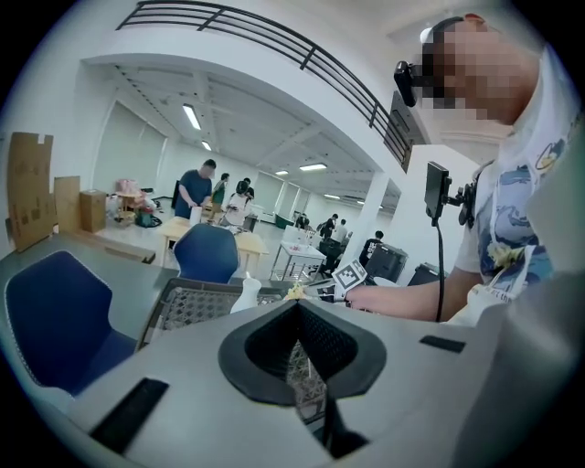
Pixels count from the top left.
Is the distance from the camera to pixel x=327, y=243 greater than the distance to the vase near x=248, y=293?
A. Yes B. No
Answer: A.
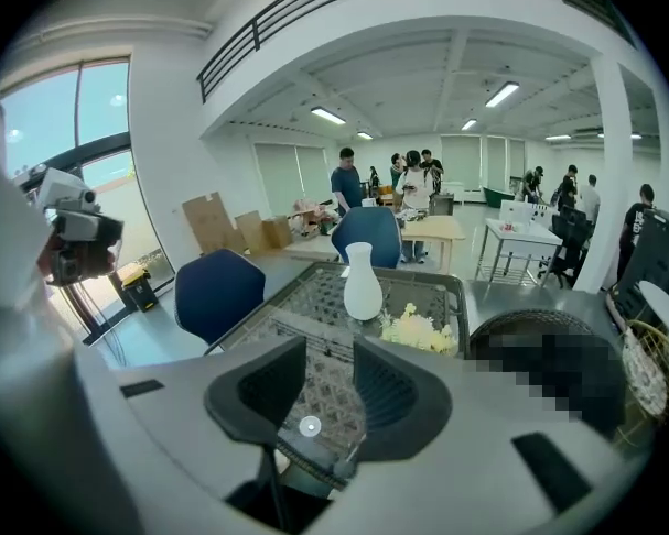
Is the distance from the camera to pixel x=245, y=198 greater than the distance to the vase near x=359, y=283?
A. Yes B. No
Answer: A.
